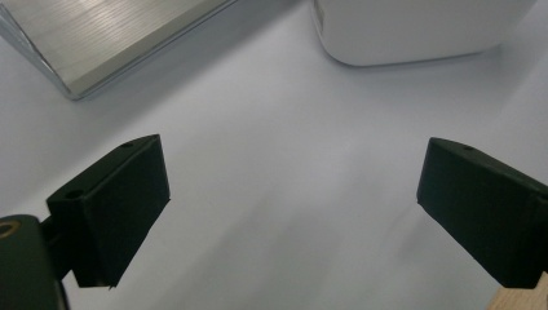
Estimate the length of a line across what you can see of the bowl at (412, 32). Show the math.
Physical size ≈ 10.7 cm
Opposite edges: (318, 33), (505, 33)
Apparent size = 505 - 318 = 187 px
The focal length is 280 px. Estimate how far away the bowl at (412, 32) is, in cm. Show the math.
Distance from the camera = focal length × physical size / apparent size = 280 × 10.7 / 187 = 16.0 cm
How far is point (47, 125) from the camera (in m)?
0.180
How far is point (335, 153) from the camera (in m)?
0.152
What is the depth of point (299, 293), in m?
0.119
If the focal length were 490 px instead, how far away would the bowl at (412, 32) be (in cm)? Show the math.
Distance from the camera = focal length × physical size / apparent size = 490 × 10.7 / 187 = 28.0 cm
